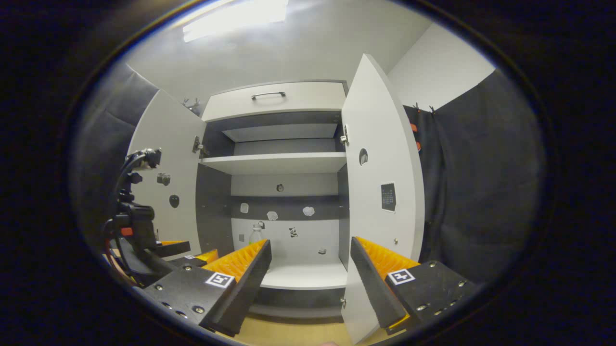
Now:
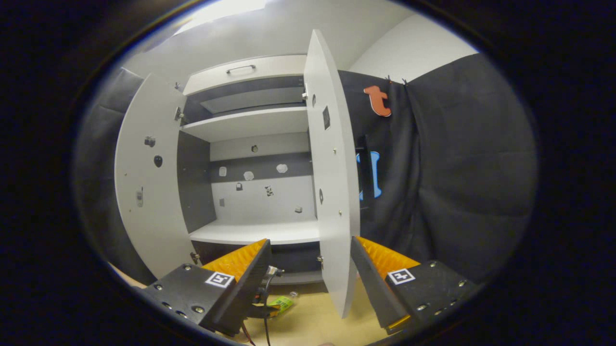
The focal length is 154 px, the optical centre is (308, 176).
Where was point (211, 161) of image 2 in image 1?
[232, 195]
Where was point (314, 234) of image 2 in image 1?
[339, 280]
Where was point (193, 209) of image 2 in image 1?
[212, 244]
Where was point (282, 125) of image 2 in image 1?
[313, 166]
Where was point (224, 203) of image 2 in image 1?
[243, 239]
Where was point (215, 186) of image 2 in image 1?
[235, 221]
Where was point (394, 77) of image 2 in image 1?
[421, 105]
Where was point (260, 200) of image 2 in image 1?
[282, 240]
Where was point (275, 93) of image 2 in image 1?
[305, 127]
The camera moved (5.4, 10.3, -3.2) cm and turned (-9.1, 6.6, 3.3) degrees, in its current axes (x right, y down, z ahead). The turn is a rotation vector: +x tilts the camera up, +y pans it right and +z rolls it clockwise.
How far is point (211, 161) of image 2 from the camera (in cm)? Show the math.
Same point in image 1: (232, 195)
Lens distortion: too large to triangulate
Estimated depth ≈ 64.8 cm
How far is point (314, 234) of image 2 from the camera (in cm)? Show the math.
Same point in image 1: (339, 280)
Lens distortion: too large to triangulate
Estimated depth ≈ 47.9 cm
